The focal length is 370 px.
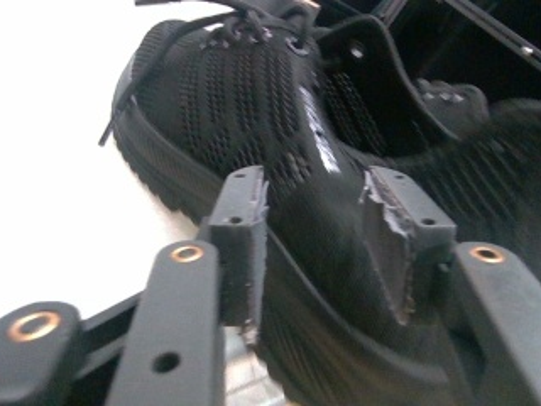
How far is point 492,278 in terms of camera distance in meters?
0.071

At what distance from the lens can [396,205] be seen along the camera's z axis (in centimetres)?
10.0

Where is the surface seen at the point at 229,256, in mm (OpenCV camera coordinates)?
(-9, 12, 84)

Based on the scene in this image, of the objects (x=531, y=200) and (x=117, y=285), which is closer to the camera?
(x=531, y=200)

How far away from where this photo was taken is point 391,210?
0.102 metres

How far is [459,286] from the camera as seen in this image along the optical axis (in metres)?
0.075

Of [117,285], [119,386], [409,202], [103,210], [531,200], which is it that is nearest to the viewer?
[119,386]

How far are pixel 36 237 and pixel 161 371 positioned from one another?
0.350m

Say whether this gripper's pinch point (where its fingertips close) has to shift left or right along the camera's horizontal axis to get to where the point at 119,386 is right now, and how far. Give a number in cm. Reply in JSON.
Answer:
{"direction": "left", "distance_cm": 3.6}

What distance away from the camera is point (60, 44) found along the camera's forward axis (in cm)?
55.4

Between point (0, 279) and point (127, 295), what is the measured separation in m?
0.097

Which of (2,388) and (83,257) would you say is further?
(83,257)

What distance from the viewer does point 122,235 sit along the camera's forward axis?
1.271 feet

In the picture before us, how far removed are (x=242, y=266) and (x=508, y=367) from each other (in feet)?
0.177

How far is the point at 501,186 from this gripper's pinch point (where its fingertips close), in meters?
0.126

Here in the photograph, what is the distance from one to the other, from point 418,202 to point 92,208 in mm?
369

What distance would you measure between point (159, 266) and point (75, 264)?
1.024 feet

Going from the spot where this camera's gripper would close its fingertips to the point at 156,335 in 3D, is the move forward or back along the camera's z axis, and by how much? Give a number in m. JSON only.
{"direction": "back", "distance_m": 0.056}

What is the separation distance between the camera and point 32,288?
31.2 cm

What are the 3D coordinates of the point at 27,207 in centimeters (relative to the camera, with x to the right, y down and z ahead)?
(-22.8, 0.4, 35.8)

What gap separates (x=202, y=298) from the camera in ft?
0.207

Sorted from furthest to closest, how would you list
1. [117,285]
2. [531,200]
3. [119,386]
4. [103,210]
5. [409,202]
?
[103,210]
[117,285]
[531,200]
[409,202]
[119,386]

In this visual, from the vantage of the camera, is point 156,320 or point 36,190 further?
point 36,190

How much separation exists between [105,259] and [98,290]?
0.034m

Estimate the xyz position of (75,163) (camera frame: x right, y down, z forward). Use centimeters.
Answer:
(-21.6, -4.4, 42.0)

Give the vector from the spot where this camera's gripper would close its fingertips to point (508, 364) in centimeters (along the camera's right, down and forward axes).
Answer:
(2.0, 2.3, -5.7)

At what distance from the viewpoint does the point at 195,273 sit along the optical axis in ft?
0.232
